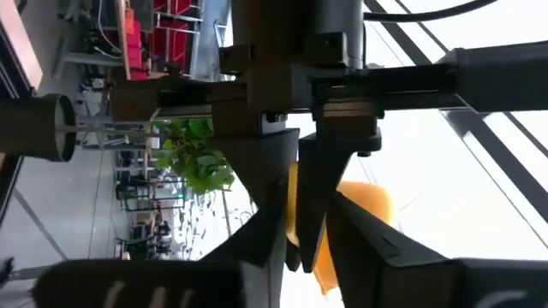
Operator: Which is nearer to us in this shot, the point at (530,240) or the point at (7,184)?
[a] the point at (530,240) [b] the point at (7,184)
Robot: [b]
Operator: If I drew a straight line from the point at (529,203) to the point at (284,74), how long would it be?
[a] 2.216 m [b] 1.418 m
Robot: [a]
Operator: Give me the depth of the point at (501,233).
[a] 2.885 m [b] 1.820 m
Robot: [b]
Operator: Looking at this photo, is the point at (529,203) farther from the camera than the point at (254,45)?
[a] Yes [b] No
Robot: [a]
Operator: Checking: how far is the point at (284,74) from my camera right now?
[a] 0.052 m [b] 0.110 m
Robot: [b]
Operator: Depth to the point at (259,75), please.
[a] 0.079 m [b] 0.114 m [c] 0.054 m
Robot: [b]
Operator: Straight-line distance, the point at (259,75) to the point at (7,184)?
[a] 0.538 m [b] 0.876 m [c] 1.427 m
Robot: [a]
